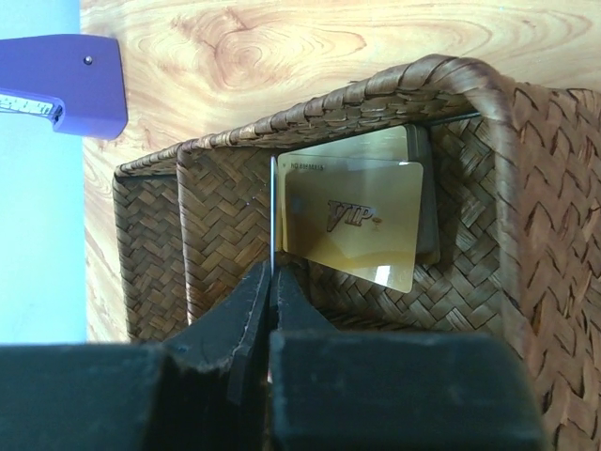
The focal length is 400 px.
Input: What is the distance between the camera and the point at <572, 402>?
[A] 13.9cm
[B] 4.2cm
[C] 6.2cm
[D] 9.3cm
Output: D
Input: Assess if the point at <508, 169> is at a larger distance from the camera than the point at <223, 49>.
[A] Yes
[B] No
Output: B
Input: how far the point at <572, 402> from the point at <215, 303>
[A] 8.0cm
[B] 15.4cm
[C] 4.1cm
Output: B
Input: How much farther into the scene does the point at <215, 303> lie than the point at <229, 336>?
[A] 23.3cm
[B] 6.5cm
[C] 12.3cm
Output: C
